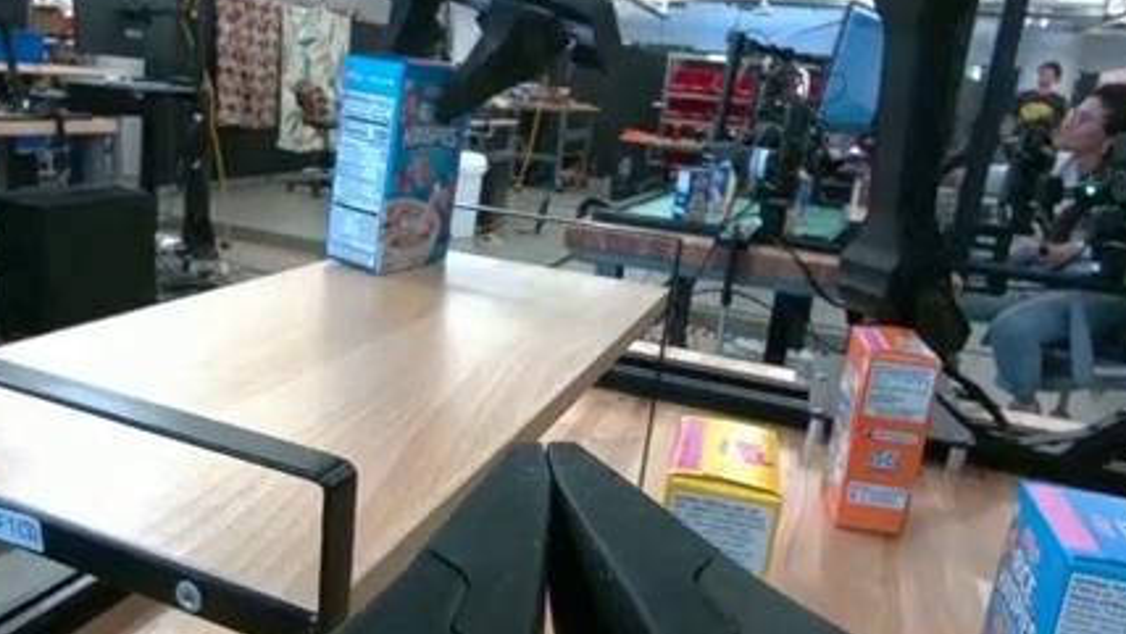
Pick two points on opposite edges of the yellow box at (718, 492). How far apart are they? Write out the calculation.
Physical span ≈ 4.2 cm
Edge pixels: (665, 482), (779, 505)
Span in pixels = √((779 − 665)² + (505 − 482)²) = 116 px
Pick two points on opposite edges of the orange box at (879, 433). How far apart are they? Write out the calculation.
Physical span ≈ 13.0 cm
Edge pixels: (861, 527), (899, 331)
Span in pixels = √((899 − 861)² + (527 − 331)²) = 200 px
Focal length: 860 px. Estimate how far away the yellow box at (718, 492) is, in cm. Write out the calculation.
Depth = focal length × physical span ÷ span in pixels = 860 × 4.2 ÷ 116 = 31.1 cm
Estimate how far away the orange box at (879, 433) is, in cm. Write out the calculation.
Depth = focal length × physical span ÷ span in pixels = 860 × 13.0 ÷ 200 = 55.9 cm
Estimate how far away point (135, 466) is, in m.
0.23
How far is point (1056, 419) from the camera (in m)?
0.74
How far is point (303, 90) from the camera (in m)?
4.86
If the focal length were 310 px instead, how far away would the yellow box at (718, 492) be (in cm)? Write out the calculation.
Depth = focal length × physical span ÷ span in pixels = 310 × 4.2 ÷ 116 = 11.2 cm
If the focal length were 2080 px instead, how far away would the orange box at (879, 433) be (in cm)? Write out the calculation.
Depth = focal length × physical span ÷ span in pixels = 2080 × 13.0 ÷ 200 = 135.2 cm
